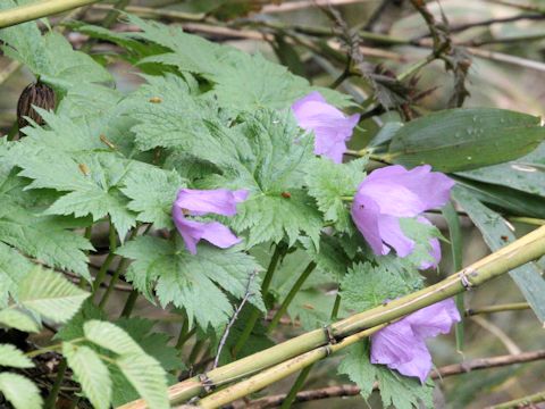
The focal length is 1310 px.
Input: how big is the small green leaflet at pixel (191,277) lengthwise
Give it in centimetres. Use a full sentence.
Output: At full length, the small green leaflet at pixel (191,277) measures close to 9.4 cm.
Input: Okay, and how long is the thin twig at pixel (235,317) in centimetres? Use a full sentence.
Output: At its longest, the thin twig at pixel (235,317) measures roughly 6.7 cm.
Input: depth from camera for the thin twig at pixel (235,317)
Give it in centimetres. Use a full sentence.
Output: The z-distance from the camera to the thin twig at pixel (235,317) is 81.7 cm.
Input: I'd like to know the width of the purple flower at pixel (397,205). Give it in centimetres. Tell me briefly.
Output: The purple flower at pixel (397,205) measures 7.2 cm across.
Input: Between the palmate green leaf at pixel (231,71) and the plant stem at pixel (263,294), which is at greater depth? Use a full sentence.
Output: Of the palmate green leaf at pixel (231,71) and the plant stem at pixel (263,294), the more remote from the camera is the palmate green leaf.
